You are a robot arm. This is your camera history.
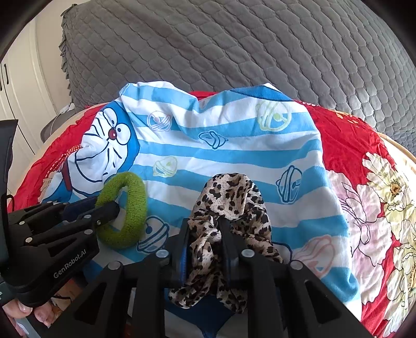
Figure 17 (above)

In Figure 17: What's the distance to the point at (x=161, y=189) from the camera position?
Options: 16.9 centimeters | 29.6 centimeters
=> 16.9 centimeters
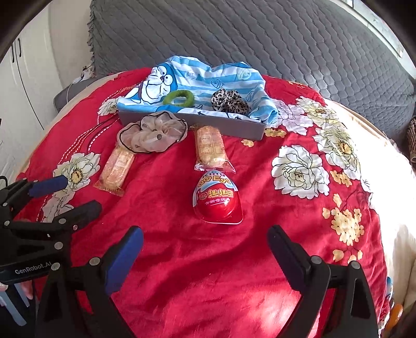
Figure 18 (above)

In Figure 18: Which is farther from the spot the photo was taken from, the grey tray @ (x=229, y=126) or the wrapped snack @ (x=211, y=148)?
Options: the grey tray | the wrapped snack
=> the grey tray
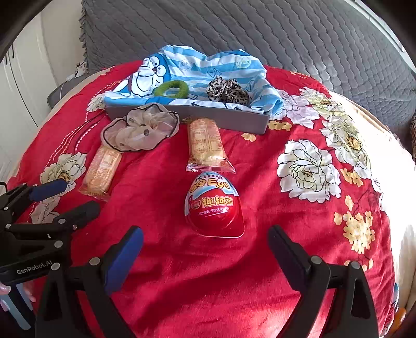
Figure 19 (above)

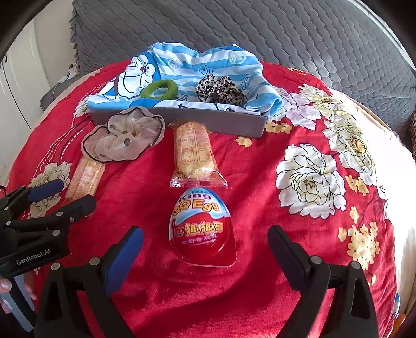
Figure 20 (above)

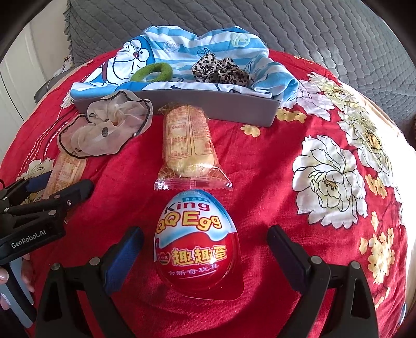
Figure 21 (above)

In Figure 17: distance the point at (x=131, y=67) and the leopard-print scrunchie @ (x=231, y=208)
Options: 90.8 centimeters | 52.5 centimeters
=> 52.5 centimeters
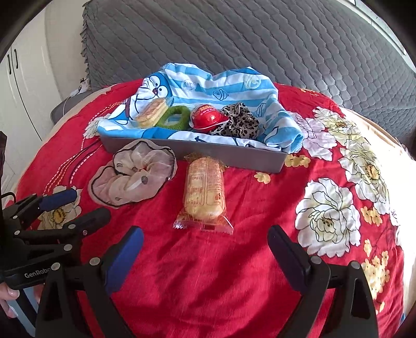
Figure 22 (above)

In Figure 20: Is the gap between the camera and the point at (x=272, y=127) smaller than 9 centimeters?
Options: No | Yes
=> No
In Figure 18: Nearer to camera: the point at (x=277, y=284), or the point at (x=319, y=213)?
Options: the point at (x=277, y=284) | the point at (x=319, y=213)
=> the point at (x=277, y=284)
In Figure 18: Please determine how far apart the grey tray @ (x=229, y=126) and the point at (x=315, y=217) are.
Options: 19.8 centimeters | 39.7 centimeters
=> 19.8 centimeters
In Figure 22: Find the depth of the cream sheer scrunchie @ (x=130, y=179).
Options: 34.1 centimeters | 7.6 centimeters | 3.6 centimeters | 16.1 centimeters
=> 16.1 centimeters
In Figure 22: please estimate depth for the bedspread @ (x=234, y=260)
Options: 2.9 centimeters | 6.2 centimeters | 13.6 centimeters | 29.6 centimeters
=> 13.6 centimeters
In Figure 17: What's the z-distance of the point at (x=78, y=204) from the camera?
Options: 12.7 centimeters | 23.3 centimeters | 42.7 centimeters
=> 12.7 centimeters
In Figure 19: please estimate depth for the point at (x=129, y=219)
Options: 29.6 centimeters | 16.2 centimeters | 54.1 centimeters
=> 16.2 centimeters
